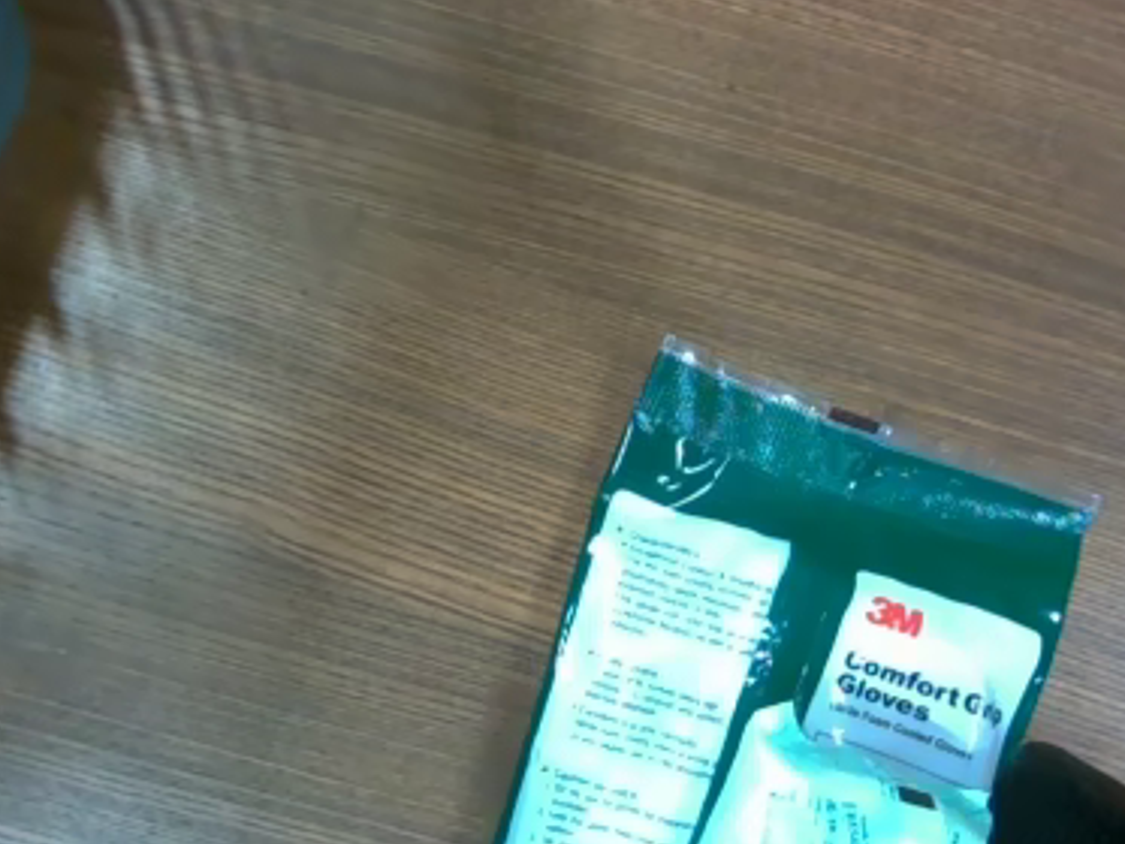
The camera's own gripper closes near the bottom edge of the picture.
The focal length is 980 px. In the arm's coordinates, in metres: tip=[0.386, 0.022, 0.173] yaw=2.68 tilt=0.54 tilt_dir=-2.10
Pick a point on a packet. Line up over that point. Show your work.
Packet: pixel (815, 613)
Going straight down, the gripper lands at: (456, 633)
Gap right in the image ≈ 0.099 m
Gap up in the image ≈ 0.007 m
Image right, in the arm's axes = (cos(yaw), sin(yaw)) = (cos(2.68), sin(2.68)) = (-0.895, 0.445)
Image up, in the arm's axes = (-sin(yaw), cos(yaw)) = (-0.445, -0.895)
Move = gap right × image right + gap up × image up = 0.099 × (-0.895, 0.445) + 0.007 × (-0.445, -0.895) = (-0.092, 0.038) m
Goal = tip + move = (0.386, 0.022) + (-0.092, 0.038) = (0.294, 0.060) m
Distance to move = √((-0.092)² + 0.038²) = 0.100 m
Lined up before the move (within 0.02 m)? 0.100 ≥ 0.02, so no
